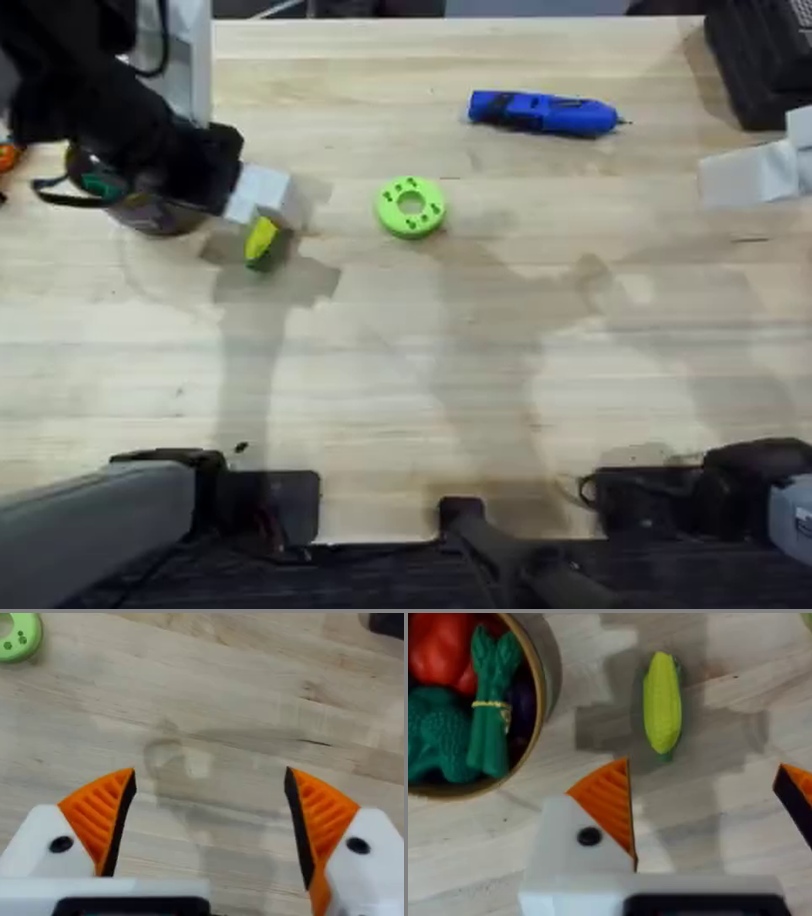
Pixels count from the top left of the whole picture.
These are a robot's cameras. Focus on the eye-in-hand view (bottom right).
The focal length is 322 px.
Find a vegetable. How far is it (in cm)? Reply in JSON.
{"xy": [662, 702], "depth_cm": 27.1}
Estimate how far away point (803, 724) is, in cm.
31.2
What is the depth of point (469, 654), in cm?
22.2
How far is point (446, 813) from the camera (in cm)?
33.0
